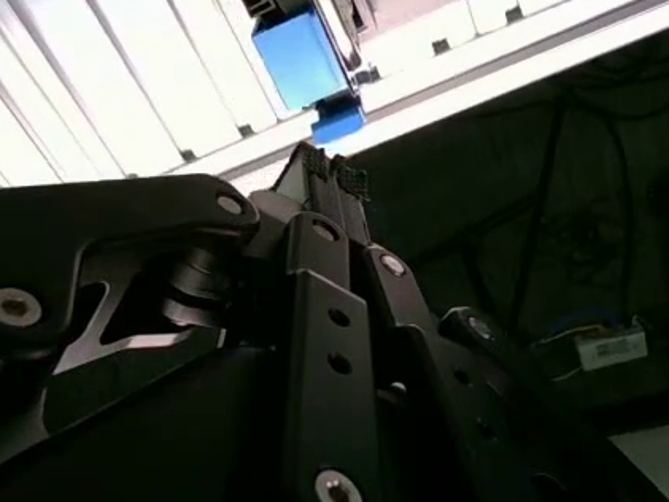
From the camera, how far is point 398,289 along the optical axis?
0.122 m

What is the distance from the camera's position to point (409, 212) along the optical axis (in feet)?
4.438

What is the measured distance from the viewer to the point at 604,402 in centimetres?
168.8

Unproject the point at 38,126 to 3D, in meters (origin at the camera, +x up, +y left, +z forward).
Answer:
(0.075, 0.178, 0.362)

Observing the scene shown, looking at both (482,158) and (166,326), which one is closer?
(166,326)

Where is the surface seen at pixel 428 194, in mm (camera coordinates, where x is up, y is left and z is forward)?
(118, -193, 1332)

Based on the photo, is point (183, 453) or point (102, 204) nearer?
point (183, 453)

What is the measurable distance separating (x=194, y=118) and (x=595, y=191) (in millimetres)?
1162

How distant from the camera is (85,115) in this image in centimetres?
35.9

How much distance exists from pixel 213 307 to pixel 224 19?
0.859ft

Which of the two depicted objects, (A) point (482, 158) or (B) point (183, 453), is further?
(A) point (482, 158)

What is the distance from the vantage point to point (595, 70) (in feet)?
3.966

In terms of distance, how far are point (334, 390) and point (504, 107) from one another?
1.236 m

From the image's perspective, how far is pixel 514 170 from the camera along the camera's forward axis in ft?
4.292

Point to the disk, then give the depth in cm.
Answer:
(301,56), 18.5 cm

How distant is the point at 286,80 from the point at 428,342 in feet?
0.374

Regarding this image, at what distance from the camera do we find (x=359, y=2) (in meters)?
0.288

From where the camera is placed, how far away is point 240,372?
85mm
